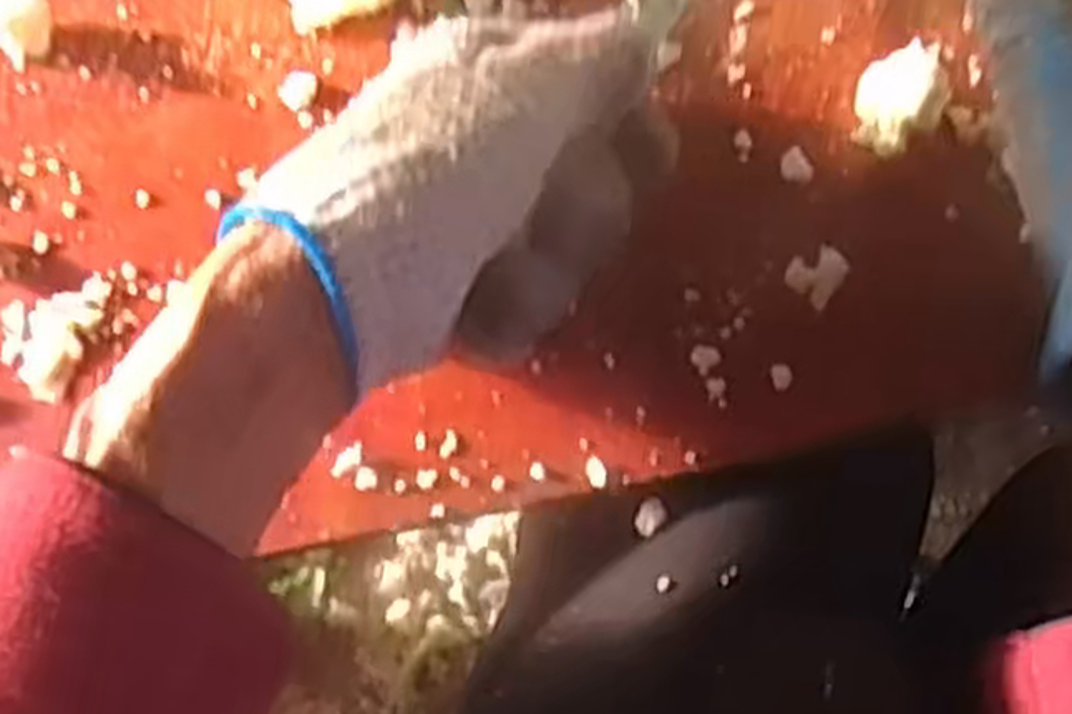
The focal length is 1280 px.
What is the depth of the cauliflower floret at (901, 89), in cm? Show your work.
Endpoints: (902, 47), (901, 150)
Physical size ≈ 3.2 cm
Size in the image = √((902 - 901)² + (150 - 47)²) = 103 px
Depth = focal length × physical size / size in the image = 1280 × 3.2 / 103 = 39.8 cm
